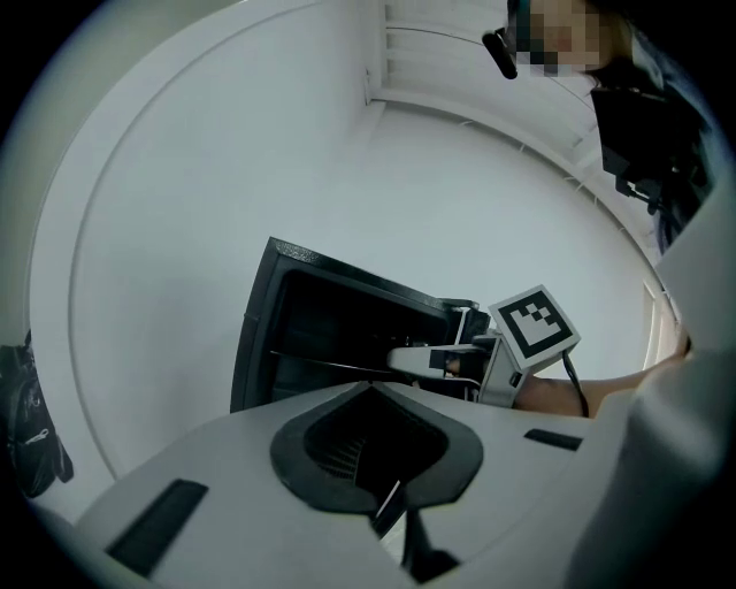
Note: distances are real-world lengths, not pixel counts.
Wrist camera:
| distance point <345, 154> to point <208, 291> | 1195 mm |
| farther from camera (point <237, 254> vs point <345, 154>) | point <345, 154> |
| point <473, 212> depth | 969 mm |
| camera depth of point <307, 158> | 717 mm |
